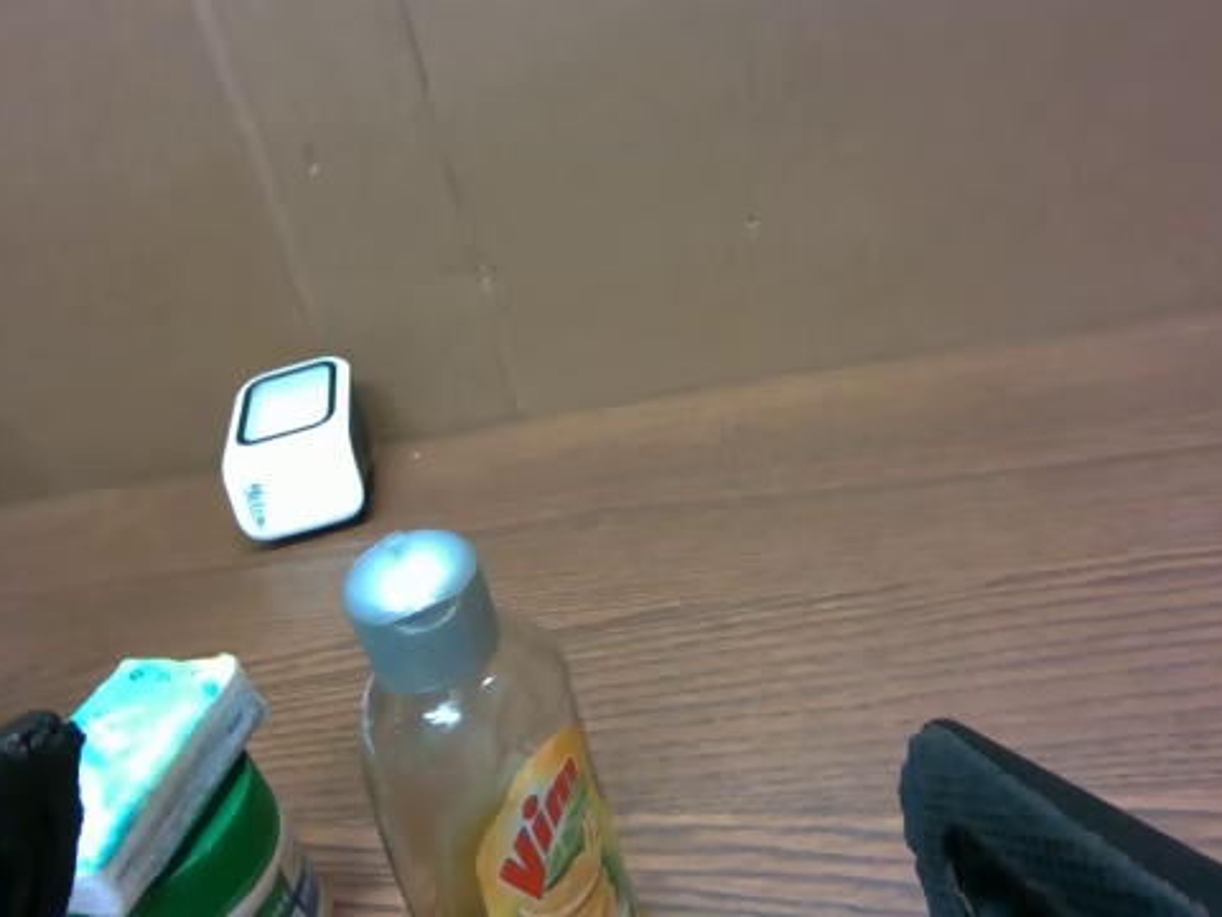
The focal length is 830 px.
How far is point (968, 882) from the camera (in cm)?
8.3
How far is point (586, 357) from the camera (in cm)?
62.5
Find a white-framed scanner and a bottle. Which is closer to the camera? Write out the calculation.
White-framed scanner: pixel (299, 436), depth ≈ 55.6 cm
Bottle: pixel (479, 775), depth ≈ 18.6 cm
Compare the depths: 18.6 < 55.6
Closer to the camera: bottle
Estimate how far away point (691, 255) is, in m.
0.57
